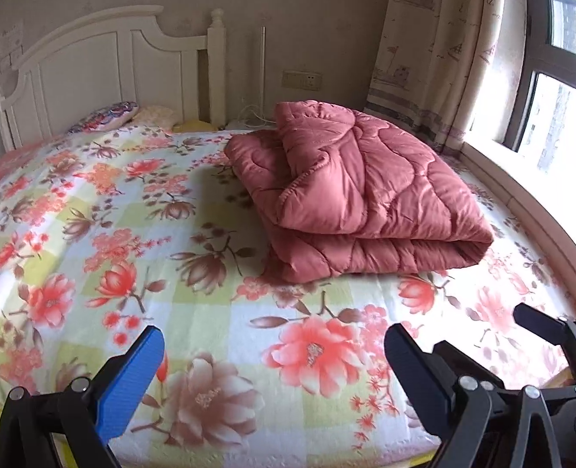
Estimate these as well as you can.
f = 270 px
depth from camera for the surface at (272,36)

About 93.9 cm.

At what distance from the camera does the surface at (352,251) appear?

About 24.3 cm.

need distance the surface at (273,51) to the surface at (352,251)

About 112.1 cm.

